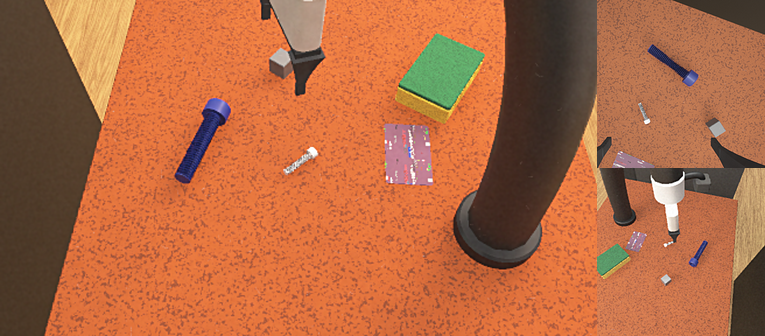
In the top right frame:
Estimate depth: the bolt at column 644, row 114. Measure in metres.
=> Looks like 0.266 m.
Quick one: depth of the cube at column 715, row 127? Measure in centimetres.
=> The camera is 27.3 cm from the cube at column 715, row 127.
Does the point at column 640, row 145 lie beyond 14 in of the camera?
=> No
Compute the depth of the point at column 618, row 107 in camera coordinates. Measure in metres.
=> Approximately 0.266 m.
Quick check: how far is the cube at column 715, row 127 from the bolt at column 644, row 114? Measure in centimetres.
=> About 14.5 cm apart.
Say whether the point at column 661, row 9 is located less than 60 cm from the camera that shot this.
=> Yes
